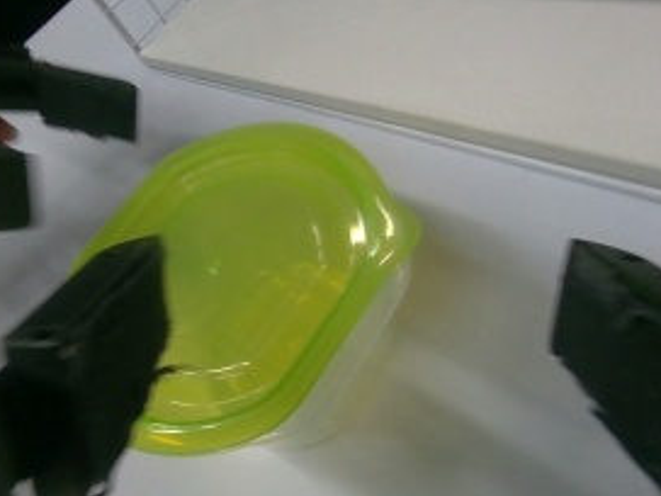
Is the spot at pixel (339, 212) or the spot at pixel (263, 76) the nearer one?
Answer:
spot at pixel (339, 212)
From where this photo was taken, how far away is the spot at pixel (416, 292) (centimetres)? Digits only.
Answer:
19.0
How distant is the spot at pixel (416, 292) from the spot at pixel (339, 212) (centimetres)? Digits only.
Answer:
6.0
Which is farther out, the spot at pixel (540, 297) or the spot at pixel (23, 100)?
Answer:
spot at pixel (23, 100)
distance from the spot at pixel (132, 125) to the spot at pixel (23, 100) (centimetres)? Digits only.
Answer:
4.3
